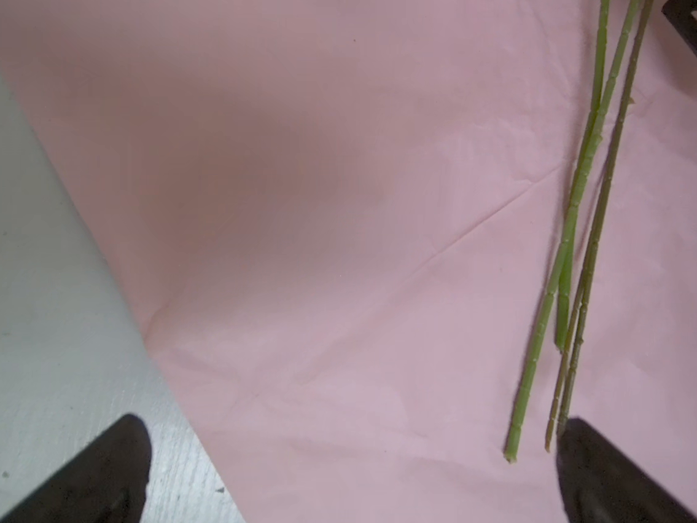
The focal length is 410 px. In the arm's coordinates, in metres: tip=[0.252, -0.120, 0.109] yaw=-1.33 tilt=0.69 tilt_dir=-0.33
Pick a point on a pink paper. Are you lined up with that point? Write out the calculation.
Pink paper: pixel (284, 29)
Where the gripper would land if it went straight down: (260, 353)
Gap right in the image ≈ 0.007 m
Gap up in the image ≈ 0.141 m
Image right, in the arm's axes = (cos(yaw), sin(yaw)) = (cos(-1.33), sin(-1.33)) = (0.238, -0.971)
Image up, in the arm's axes = (-sin(yaw), cos(yaw)) = (0.971, 0.238)
Move = gap right · image right + gap up · image up = 0.007 · (0.238, -0.971) + 0.141 · (0.971, 0.238) = (0.139, 0.027) m
New position = tip + move = (0.252, -0.120) + (0.139, 0.027) = (0.391, -0.093) m
Length of the move = √(0.139² + 0.027²) = 0.142 m
Lined up (within 0.02 m)? 0.142 ≥ 0.02, so no
